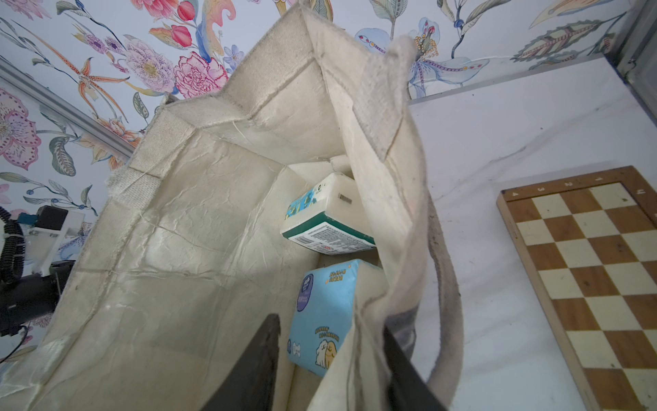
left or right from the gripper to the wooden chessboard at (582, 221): Right.
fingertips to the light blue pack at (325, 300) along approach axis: 109 mm.
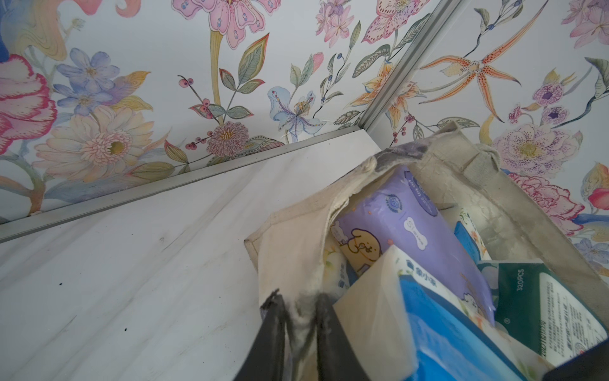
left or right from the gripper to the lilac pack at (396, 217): Right.
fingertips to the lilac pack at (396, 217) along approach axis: 58 mm.
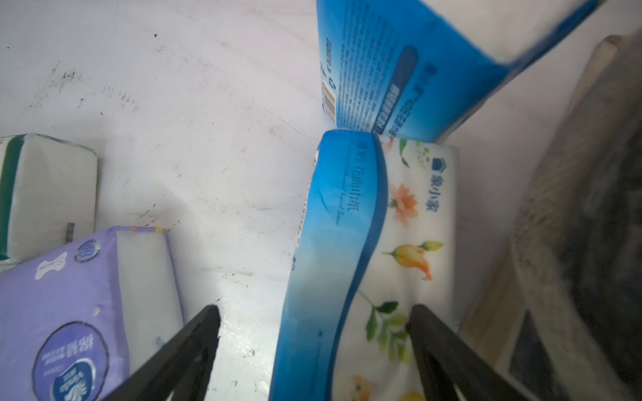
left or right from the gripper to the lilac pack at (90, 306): Left.
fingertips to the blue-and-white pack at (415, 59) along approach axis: 28 mm.
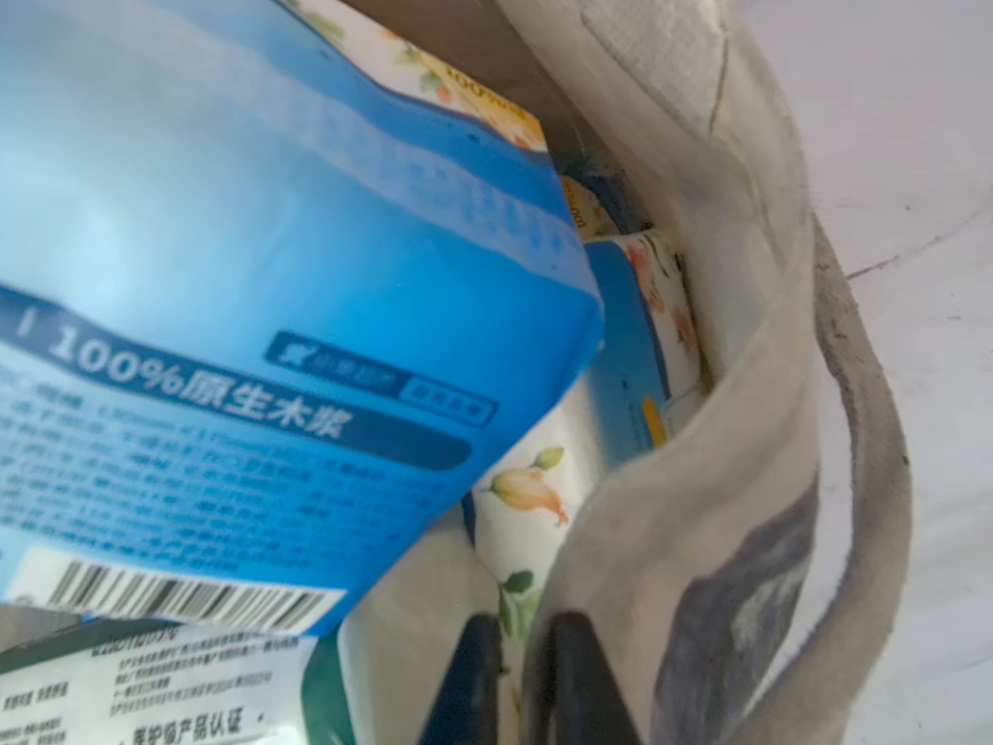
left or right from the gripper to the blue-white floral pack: Left.
